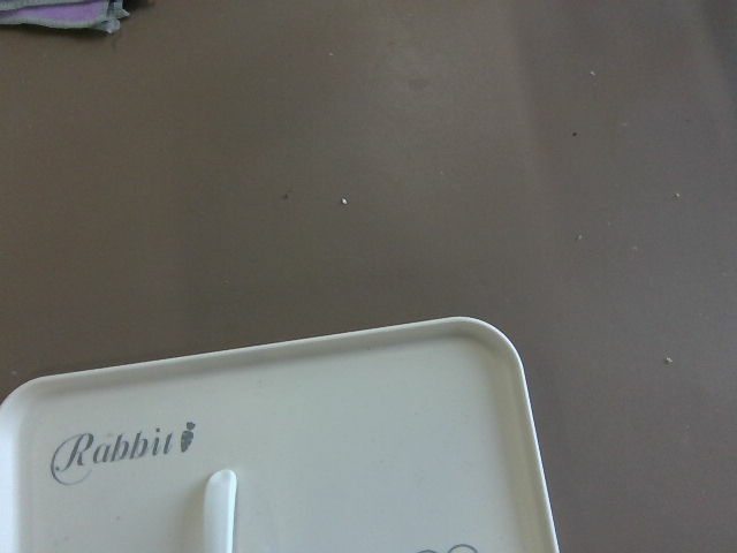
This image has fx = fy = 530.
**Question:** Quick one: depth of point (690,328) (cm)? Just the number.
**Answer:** 30.5

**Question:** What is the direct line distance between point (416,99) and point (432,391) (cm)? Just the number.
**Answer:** 18.4

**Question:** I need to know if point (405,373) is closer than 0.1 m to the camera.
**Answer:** No.

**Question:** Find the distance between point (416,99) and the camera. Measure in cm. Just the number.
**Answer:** 34.3

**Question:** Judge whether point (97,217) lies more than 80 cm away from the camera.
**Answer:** No.

